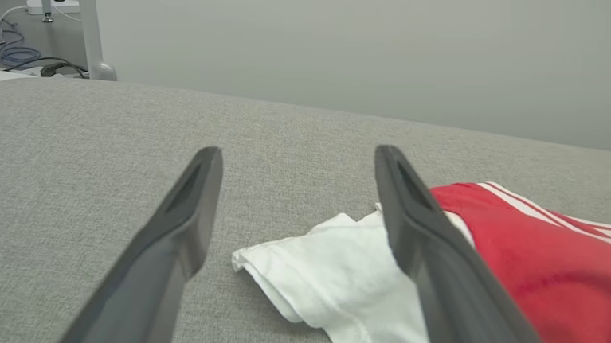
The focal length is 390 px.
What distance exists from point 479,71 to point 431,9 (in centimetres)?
13.6

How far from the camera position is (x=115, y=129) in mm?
328

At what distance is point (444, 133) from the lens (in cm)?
42.9

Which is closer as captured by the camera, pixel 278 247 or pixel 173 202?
pixel 173 202

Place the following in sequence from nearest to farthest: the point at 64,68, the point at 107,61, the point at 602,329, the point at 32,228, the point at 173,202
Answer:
the point at 173,202 → the point at 602,329 → the point at 32,228 → the point at 107,61 → the point at 64,68

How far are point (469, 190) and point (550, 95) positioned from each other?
479 mm

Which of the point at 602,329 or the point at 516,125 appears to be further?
the point at 516,125

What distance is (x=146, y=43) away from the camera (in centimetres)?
63.4

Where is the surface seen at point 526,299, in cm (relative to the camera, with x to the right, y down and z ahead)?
(10.0, 5.8, 18.7)

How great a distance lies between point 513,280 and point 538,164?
0.258 metres

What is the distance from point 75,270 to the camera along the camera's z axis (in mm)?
218

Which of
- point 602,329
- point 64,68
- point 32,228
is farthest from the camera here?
point 64,68

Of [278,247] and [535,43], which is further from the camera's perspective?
[535,43]

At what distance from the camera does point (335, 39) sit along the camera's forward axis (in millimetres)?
609

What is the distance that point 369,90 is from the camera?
2.171ft

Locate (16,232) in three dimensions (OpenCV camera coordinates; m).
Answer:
(-0.178, 0.038, 0.231)

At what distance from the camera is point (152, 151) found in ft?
1.015

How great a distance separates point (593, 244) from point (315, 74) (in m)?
0.511

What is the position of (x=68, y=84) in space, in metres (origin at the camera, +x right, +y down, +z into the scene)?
(-0.253, -0.092, 0.392)

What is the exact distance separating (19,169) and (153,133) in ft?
0.337

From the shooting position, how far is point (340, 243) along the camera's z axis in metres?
0.212

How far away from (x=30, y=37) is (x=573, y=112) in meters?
1.532

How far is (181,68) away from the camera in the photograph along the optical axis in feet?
2.163
